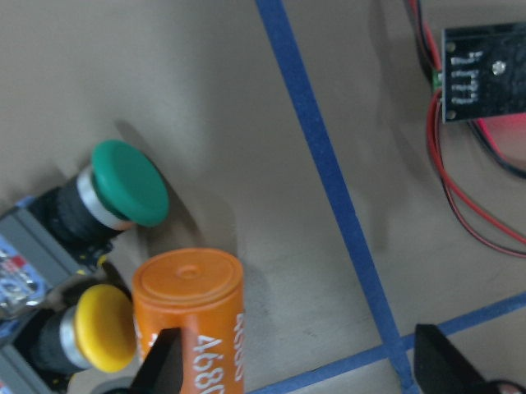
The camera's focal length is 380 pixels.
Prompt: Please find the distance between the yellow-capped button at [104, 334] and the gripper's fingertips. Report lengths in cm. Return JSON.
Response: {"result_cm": 8.2}

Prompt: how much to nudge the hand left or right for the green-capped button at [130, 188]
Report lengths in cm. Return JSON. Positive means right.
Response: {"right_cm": -6.4}

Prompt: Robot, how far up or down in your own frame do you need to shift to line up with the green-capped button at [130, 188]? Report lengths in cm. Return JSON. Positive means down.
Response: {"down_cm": -6.3}

